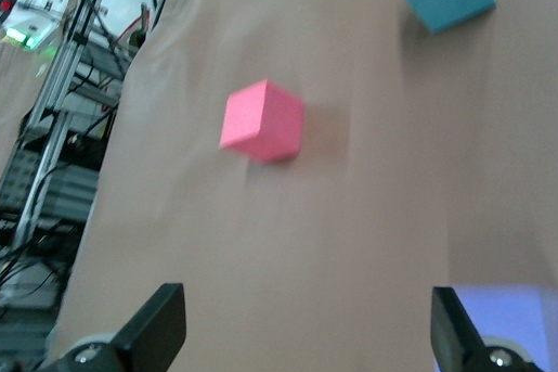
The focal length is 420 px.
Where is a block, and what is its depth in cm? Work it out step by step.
Pixel: (263, 118)
Edges: (226, 114), (301, 128)
Span in pixels = √((301 − 226)² + (128 − 114)²) = 76 px
Physical span ≈ 7.8 cm
Depth = focal length × physical span / span in pixels = 420 × 7.8 / 76 = 43.1 cm
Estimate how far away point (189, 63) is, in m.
0.67
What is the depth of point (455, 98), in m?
0.35
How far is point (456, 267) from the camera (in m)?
0.30
